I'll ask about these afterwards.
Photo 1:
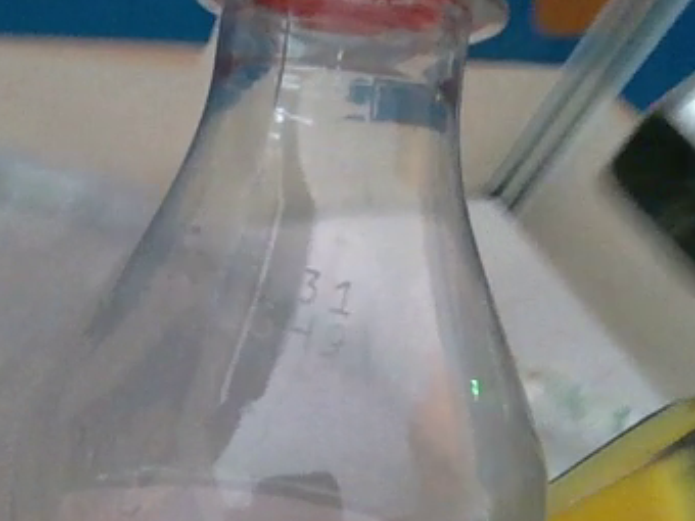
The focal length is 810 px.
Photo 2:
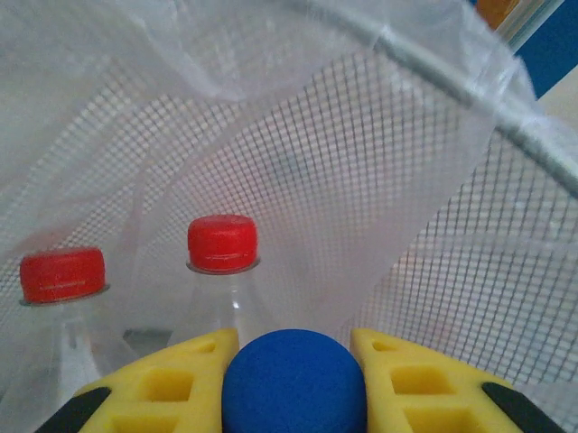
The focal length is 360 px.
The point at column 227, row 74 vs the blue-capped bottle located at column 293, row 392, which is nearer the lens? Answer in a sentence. Depth-wise, of the point at column 227, row 74 and the blue-capped bottle located at column 293, row 392, the nearer is the blue-capped bottle located at column 293, row 392.
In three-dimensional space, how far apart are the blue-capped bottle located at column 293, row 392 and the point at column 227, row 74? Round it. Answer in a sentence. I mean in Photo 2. As the crow flies, the blue-capped bottle located at column 293, row 392 to the point at column 227, row 74 is 0.09 m.
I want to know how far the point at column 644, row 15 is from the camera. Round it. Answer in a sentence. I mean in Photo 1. Along the camera's viewing axis, the point at column 644, row 15 is 0.75 m out.
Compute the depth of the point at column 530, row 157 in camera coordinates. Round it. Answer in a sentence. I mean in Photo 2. The distance from the camera to the point at column 530, row 157 is 0.11 m.
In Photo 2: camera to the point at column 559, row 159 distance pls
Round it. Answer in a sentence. As far as I can tell, the point at column 559, row 159 is 0.11 m from the camera.
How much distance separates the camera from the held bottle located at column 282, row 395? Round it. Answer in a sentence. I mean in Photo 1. The camera's distance to the held bottle located at column 282, row 395 comes out to 0.07 m.
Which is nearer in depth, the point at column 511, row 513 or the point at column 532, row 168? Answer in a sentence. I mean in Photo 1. Of the point at column 532, row 168 and the point at column 511, row 513, the one nearer the lens is the point at column 511, row 513.
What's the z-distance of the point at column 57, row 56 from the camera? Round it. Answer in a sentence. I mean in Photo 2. The camera is separated from the point at column 57, row 56 by 0.09 m.
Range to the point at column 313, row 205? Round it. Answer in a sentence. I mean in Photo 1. The point at column 313, row 205 appears at a camera distance of 0.07 m.
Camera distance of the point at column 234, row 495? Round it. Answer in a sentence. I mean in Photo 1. The point at column 234, row 495 appears at a camera distance of 0.06 m.
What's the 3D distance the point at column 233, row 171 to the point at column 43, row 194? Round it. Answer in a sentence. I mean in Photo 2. From the point at column 233, row 171 to the point at column 43, row 194 it is 0.07 m.
